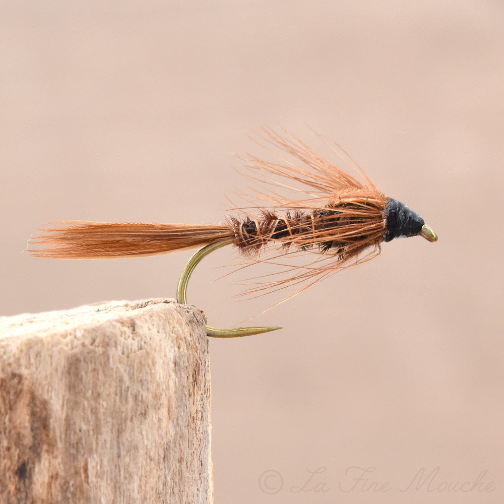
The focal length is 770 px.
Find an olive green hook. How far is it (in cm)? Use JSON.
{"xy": [184, 299], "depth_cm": 3.7}
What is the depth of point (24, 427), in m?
0.029
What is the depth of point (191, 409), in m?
0.033
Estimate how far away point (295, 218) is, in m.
0.038
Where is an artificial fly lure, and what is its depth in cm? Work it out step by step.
Pixel: (285, 224)
Opposite edges: (31, 251), (418, 215)
Size in the image = √((418 − 31)² + (251 − 215)²) = 389 px
Real size ≈ 1.9 cm
Depth = focal length × real size / size in the image = 770 × 1.9 / 389 = 3.8 cm
